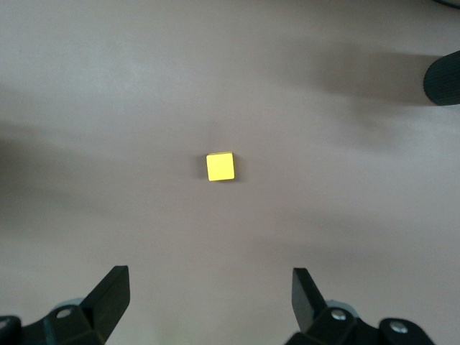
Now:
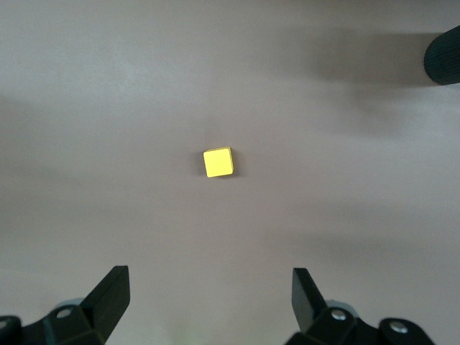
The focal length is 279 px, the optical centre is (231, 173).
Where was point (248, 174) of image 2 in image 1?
[248, 179]
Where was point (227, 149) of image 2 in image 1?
[230, 154]
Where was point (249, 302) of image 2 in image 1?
[240, 308]
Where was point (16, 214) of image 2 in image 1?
[6, 207]
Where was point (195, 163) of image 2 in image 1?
[197, 166]
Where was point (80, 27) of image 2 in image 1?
[88, 21]
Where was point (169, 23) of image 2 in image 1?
[180, 24]
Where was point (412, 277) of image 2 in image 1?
[400, 288]
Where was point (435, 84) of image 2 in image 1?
[433, 104]
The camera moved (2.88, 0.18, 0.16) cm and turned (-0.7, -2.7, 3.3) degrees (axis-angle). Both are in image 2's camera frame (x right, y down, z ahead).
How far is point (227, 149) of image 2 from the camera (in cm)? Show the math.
Same point in image 1: (230, 154)
Lens distortion: small
Without the rotation = (230, 154) rotated by (0.7, 2.7, -3.3) degrees = (242, 150)
Shift in x = 242 - 227 = 15 px
Pixels from centre = 242 - 231 = 11 px
Depth = (focal length * move right - pixels from centre * move ahead) / shift = (279 * 2.88 - 11 * 0.16) / 15 = (803.52 - 1.76) / 15 = 801.76 / 15 = 53.5 cm
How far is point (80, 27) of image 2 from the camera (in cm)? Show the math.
Same point in image 1: (88, 21)
Lens distortion: small
Without the rotation = (88, 21) rotated by (0.7, 2.7, -3.3) degrees = (95, 28)
Shift in x = 95 - 80 = 15 px
Pixels from centre = 95 - 231 = -136 px
Depth = (focal length * move right - pixels from centre * move ahead) / shift = (279 * 2.88 - (-136) * 0.16) / 15 = (803.52 - (-21.76)) / 15 = 825.28 / 15 = 55.0 cm
